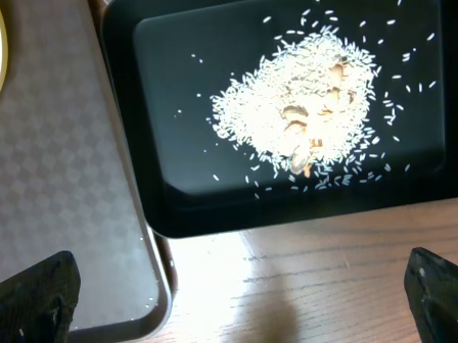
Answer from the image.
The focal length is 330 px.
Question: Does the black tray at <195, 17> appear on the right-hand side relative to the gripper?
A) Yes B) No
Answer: B) No

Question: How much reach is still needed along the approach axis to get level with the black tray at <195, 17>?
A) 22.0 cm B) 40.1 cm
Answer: A) 22.0 cm

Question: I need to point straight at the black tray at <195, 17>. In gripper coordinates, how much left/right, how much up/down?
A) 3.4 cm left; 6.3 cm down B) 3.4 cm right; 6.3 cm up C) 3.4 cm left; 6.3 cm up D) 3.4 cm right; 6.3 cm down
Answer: C) 3.4 cm left; 6.3 cm up

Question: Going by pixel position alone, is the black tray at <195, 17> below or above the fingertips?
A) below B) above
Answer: B) above

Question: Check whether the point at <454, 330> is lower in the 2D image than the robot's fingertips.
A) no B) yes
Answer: B) yes

